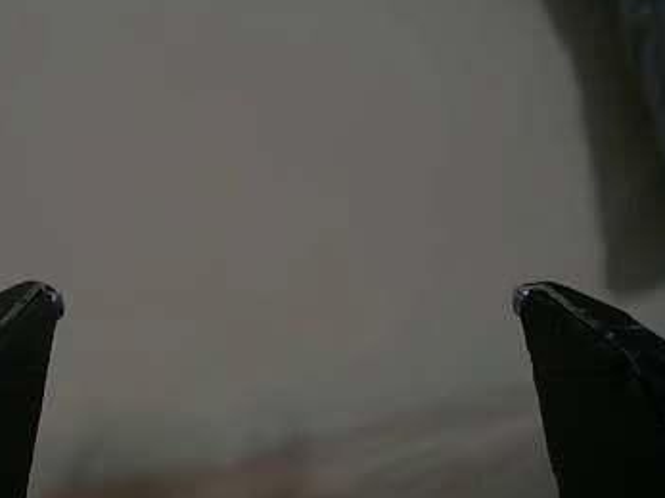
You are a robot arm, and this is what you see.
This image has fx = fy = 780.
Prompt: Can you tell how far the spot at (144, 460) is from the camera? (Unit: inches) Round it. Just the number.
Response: 12

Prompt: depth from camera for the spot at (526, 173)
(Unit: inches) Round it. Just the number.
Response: 14

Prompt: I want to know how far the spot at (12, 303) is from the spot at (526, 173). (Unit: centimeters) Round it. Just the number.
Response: 29

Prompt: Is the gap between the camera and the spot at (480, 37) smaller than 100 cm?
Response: yes

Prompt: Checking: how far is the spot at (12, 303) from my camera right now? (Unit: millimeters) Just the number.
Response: 95

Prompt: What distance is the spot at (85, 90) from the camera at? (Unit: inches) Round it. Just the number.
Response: 14

